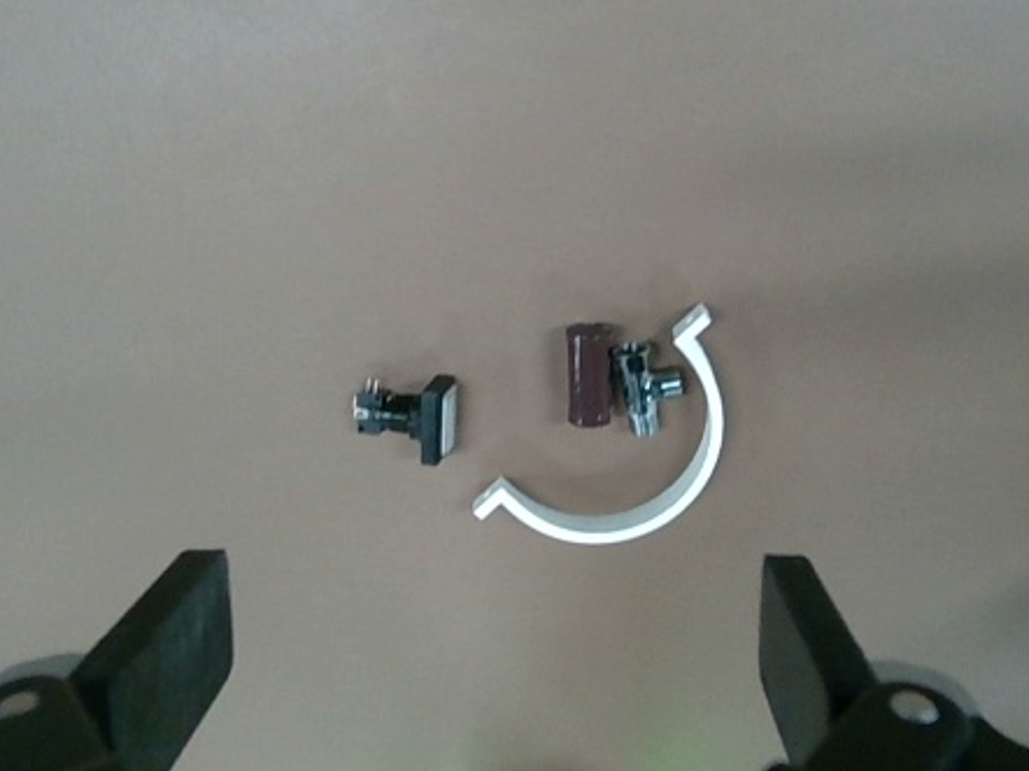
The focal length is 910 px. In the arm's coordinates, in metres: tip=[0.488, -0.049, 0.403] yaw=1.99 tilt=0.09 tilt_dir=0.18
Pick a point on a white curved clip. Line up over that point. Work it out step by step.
White curved clip: at (650, 515)
Going straight down, the gripper lands at: (549, 247)
Gap right in the image ≈ 0.061 m
Gap up in the image ≈ -0.175 m
Image right, in the arm's axes = (cos(yaw), sin(yaw)) = (cos(1.99), sin(1.99)) = (-0.407, 0.913)
Image up, in the arm's axes = (-sin(yaw), cos(yaw)) = (-0.913, -0.407)
Move = gap right · image right + gap up · image up = 0.061 · (-0.407, 0.913) + (-0.175) · (-0.913, -0.407) = (0.135, 0.127) m
Goal = tip + move = (0.488, -0.049) + (0.135, 0.127) = (0.623, 0.078) m
Distance to move = √(0.135² + 0.127²) = 0.185 m
Already lined up (within 0.02 m)? 0.185 ≥ 0.02, so no
